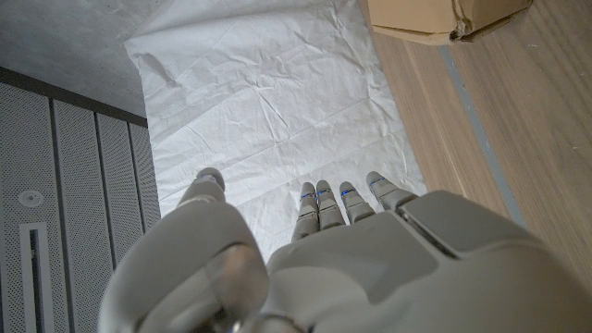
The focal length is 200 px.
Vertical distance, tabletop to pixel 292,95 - 25.9 cm
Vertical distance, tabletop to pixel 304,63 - 19.7 cm
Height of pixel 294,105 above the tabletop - 26.0 cm
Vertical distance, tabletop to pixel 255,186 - 44.7 cm
